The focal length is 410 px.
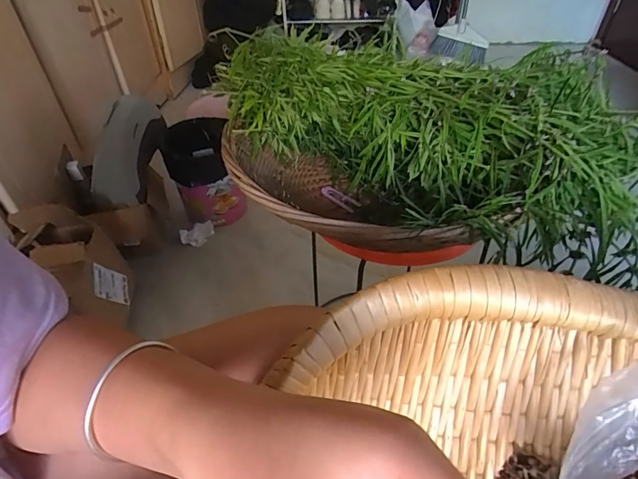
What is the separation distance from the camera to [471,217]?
41.3 cm

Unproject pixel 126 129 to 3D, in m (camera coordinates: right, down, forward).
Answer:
(-0.501, -0.285, 1.053)

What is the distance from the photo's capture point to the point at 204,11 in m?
2.311

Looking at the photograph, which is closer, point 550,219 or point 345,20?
point 550,219

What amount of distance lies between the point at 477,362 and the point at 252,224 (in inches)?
40.33

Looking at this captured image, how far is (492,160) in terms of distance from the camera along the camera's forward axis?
0.509 meters

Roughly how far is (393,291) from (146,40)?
73.92 inches

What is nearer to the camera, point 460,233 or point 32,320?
point 32,320

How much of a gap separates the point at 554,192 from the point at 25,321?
1.605ft

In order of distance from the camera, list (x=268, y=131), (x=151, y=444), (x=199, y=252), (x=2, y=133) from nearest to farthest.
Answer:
(x=151, y=444), (x=268, y=131), (x=2, y=133), (x=199, y=252)

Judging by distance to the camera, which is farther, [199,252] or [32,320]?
[199,252]

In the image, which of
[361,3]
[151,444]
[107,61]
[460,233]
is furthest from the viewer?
[361,3]

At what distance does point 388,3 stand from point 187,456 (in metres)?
2.526

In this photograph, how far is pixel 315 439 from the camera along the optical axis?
0.128 m

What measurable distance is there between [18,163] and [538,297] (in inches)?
44.01

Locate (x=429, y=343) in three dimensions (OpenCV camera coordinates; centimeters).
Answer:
(7.2, 6.8, 26.5)

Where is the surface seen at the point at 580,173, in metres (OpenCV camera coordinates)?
(0.285, -0.072, 0.442)

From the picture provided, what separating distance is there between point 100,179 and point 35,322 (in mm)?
947

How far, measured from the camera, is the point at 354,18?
7.332 feet

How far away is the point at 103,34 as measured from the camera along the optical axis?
143.2 centimetres

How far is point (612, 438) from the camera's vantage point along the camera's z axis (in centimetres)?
22.9

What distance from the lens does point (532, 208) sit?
1.407 ft

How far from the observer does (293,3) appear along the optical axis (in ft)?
6.624
